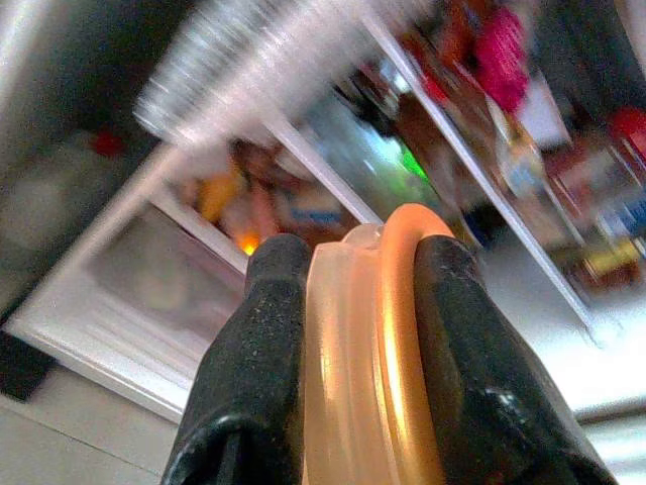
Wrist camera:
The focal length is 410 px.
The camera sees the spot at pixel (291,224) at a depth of 26.7 in.
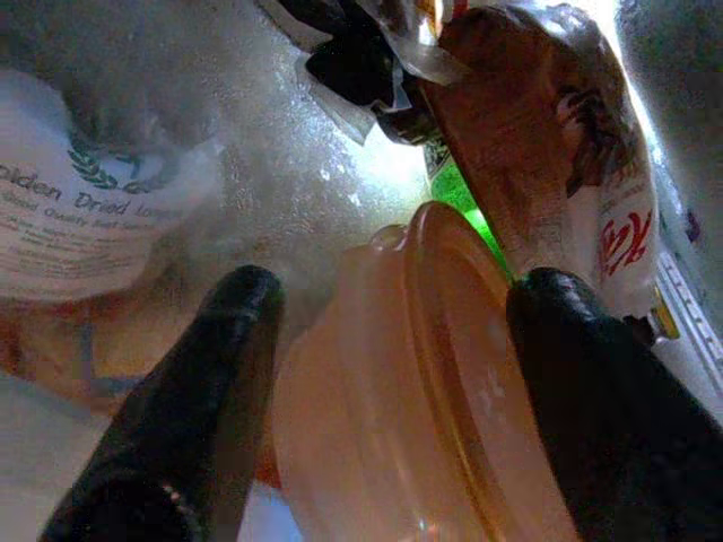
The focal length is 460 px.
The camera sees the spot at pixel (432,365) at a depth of 3.7 in.
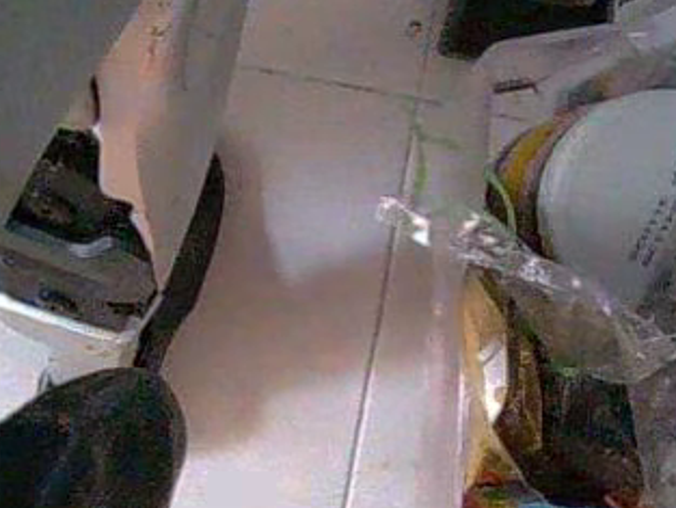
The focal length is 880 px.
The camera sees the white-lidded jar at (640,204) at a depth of 11.2 in.
